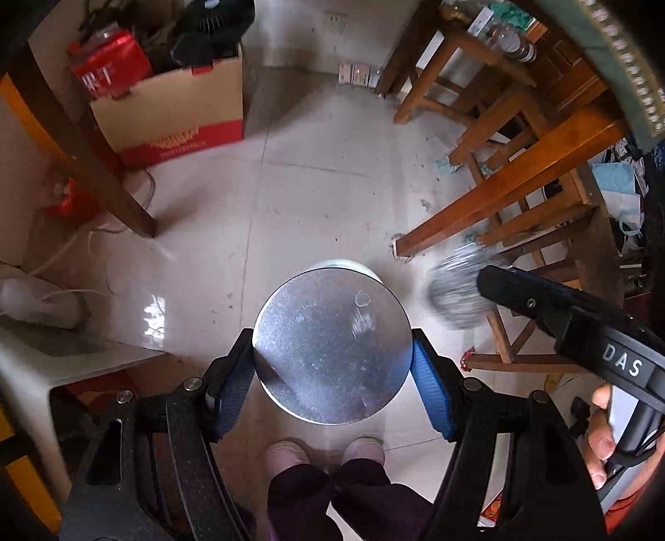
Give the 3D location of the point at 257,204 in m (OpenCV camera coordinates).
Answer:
(-0.191, -0.162, 0.612)

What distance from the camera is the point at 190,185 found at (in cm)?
57.8

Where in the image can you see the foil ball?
(452,291)

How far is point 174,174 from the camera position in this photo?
1.876 feet

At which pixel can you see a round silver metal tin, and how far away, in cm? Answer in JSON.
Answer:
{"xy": [330, 349], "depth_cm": 10.3}

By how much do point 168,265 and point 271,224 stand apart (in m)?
0.277

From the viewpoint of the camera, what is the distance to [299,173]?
2.165 feet

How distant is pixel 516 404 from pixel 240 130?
745 mm

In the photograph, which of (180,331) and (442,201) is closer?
(180,331)

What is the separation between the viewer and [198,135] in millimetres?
541

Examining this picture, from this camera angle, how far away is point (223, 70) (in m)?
0.377

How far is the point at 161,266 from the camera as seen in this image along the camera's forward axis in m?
0.518

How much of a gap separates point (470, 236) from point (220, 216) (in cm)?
73.4

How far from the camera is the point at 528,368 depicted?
1.368 ft

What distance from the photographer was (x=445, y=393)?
0.070 meters

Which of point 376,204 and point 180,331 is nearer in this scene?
point 180,331

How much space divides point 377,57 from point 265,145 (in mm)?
580

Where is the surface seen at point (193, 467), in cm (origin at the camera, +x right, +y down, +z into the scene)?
(-3.5, 5.0, 4.2)

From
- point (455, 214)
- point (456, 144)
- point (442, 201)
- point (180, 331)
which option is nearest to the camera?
point (455, 214)
